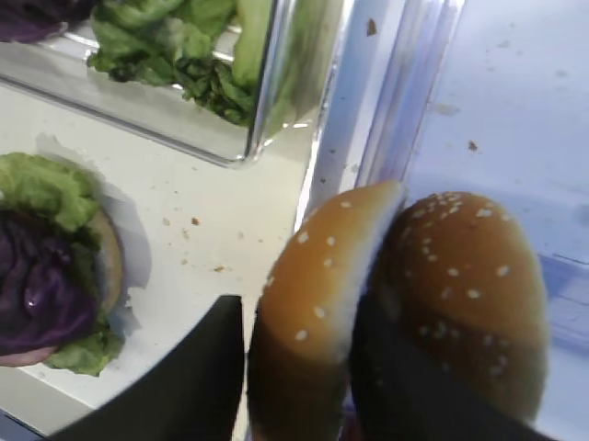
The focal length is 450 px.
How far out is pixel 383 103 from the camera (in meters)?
0.176

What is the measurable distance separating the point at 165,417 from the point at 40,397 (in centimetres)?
29.1

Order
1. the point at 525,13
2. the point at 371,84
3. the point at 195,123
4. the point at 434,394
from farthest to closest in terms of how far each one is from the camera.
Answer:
the point at 195,123 → the point at 371,84 → the point at 525,13 → the point at 434,394

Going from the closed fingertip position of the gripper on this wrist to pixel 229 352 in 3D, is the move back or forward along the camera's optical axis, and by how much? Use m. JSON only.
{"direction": "back", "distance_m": 0.029}

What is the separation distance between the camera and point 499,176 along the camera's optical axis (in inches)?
6.68

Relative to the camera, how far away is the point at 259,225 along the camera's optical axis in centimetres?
21.0

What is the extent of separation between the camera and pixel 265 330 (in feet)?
0.303

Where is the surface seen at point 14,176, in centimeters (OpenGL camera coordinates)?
(-14.1, 1.5, -22.7)

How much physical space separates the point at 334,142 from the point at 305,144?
13mm

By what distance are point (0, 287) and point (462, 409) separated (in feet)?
0.678

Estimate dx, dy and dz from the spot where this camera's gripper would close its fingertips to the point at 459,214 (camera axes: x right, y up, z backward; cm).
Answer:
(4.4, 3.1, -0.2)

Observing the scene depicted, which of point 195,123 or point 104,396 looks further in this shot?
point 104,396

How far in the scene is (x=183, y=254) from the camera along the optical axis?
0.230 metres

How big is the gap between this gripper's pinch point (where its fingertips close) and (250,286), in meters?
0.105

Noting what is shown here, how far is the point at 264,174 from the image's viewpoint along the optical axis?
0.660ft

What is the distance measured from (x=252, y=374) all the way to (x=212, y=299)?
0.142 m

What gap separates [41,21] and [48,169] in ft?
0.229

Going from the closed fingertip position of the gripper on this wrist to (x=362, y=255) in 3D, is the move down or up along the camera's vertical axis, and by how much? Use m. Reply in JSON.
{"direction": "up", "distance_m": 0.022}

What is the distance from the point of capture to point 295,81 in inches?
6.78

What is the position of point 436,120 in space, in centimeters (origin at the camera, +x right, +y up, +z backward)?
(5.3, 3.3, -17.2)

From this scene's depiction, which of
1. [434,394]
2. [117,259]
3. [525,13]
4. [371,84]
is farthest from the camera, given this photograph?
[117,259]

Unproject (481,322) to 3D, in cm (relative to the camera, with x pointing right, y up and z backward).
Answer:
(4.4, -2.7, -10.7)

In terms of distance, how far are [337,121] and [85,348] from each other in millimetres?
175

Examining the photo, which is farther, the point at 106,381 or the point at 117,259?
the point at 106,381

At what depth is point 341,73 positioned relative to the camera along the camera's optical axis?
17.9cm

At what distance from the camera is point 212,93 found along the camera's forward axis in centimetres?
17.9

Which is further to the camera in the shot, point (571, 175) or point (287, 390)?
point (571, 175)
